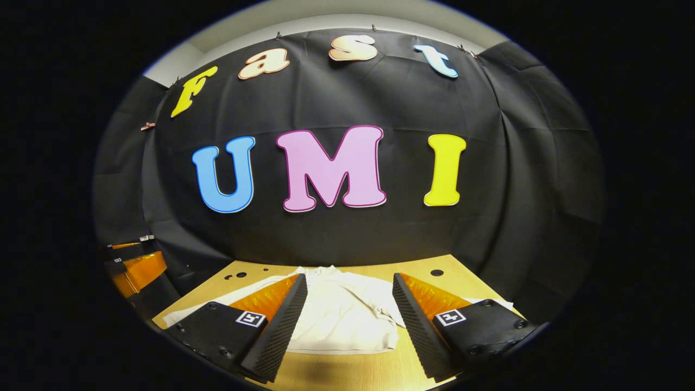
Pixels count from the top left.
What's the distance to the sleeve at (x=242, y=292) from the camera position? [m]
Looks like 0.461 metres.
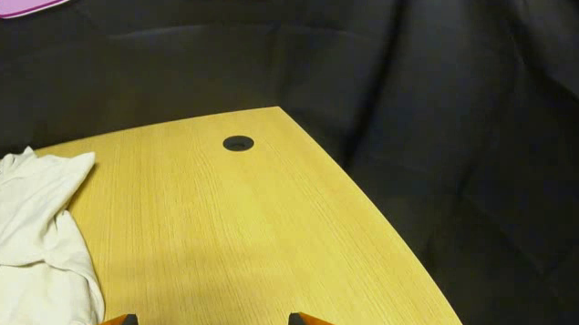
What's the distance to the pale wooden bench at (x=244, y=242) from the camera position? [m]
Looks like 0.326 metres.
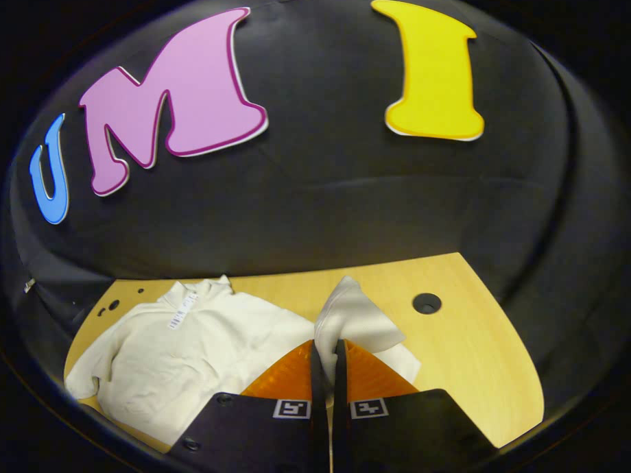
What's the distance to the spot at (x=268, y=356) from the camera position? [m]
Looks like 0.285 metres.
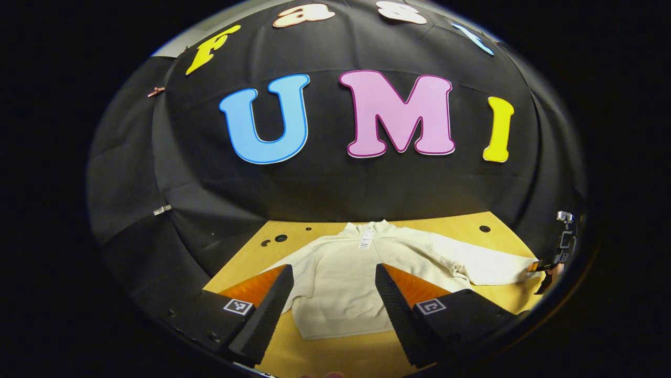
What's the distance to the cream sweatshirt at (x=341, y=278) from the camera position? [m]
Looks like 0.390 metres.
